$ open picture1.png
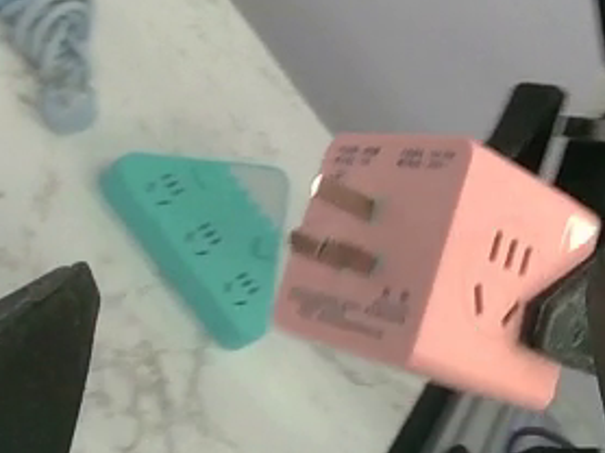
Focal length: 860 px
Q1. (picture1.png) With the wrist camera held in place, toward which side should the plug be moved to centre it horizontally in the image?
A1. left

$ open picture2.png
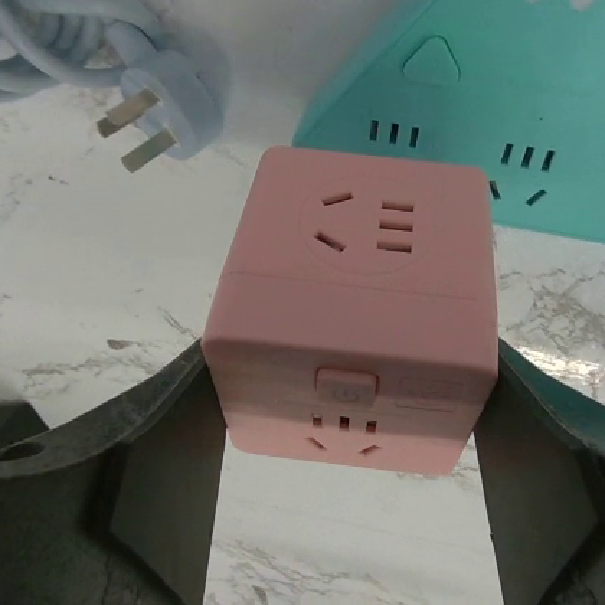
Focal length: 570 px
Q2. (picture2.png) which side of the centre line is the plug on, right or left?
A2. left

